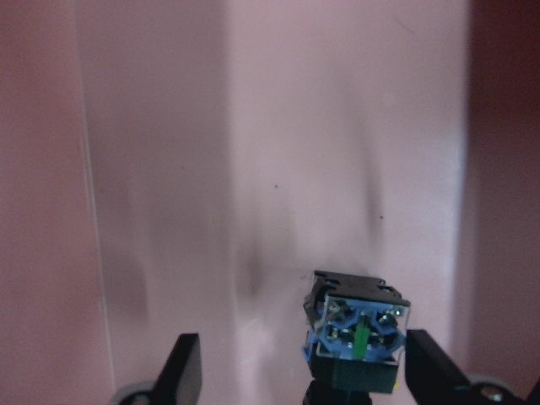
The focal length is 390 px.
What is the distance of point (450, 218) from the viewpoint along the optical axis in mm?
167

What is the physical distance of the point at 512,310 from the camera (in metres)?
0.176

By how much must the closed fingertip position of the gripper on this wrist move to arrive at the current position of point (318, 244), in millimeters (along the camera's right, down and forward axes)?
(8, -41, 5)

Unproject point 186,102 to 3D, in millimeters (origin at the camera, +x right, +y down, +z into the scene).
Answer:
(-33, -39, 152)

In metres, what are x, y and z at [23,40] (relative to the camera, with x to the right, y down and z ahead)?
(-0.075, -0.049, 0.117)

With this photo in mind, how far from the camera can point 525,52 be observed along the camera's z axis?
0.157 meters

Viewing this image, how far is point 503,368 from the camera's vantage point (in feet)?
0.592

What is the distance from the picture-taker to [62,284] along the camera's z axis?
0.449 feet

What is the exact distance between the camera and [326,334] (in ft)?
0.458

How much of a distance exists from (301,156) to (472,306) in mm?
102

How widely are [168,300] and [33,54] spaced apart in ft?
0.338

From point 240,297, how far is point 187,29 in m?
0.109

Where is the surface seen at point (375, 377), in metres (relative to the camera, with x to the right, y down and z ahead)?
(0.037, 0.062, 0.140)

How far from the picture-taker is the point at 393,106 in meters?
0.157

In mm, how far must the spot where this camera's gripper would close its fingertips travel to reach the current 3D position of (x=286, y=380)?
26

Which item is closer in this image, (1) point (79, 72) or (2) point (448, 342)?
(1) point (79, 72)

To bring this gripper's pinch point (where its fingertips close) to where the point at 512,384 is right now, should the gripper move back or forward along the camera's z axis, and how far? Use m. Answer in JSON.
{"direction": "forward", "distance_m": 0.022}

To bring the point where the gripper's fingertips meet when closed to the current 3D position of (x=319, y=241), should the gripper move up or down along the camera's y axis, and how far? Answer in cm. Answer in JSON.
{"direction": "up", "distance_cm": 4.2}

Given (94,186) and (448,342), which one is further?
(448,342)

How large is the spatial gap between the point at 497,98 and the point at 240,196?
11.2cm

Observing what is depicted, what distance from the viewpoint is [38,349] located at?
0.401 ft

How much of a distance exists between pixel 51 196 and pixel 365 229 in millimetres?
119

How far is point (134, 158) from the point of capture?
15.5cm

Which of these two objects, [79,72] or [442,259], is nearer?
[79,72]

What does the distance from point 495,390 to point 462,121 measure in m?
0.103
